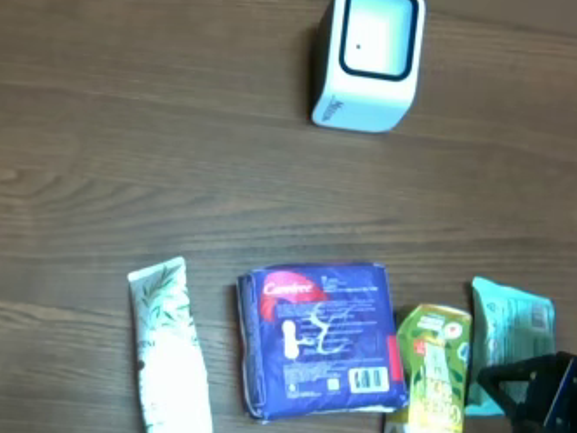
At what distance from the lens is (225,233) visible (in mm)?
532

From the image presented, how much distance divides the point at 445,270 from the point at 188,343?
0.926ft

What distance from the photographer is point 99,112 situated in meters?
0.530

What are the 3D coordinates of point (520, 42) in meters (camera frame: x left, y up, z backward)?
(-0.262, 0.199, -0.713)

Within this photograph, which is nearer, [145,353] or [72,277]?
[145,353]

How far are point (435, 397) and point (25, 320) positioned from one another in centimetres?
35.9

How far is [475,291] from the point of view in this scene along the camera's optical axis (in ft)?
1.935

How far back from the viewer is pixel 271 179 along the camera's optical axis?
56.4 centimetres

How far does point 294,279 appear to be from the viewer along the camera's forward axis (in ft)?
1.570

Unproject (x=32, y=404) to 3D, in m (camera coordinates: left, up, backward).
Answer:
(0.212, -0.156, -0.433)

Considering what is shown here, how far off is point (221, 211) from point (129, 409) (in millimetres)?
200

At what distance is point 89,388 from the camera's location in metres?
0.451

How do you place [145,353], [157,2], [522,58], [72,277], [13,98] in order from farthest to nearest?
[522,58]
[157,2]
[13,98]
[72,277]
[145,353]

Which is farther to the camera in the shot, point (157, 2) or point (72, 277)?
point (157, 2)

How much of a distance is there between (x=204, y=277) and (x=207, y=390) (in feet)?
0.333

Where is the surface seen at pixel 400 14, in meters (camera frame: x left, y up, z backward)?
(-0.101, 0.187, -0.562)

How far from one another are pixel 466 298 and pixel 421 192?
116mm

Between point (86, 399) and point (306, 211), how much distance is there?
27.1 cm

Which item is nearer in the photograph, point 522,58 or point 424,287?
point 424,287

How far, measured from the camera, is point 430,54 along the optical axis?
67.0 cm

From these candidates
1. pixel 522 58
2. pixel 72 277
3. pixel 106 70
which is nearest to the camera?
pixel 72 277

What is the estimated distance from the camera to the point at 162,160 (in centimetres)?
53.5

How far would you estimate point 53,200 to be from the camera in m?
0.490
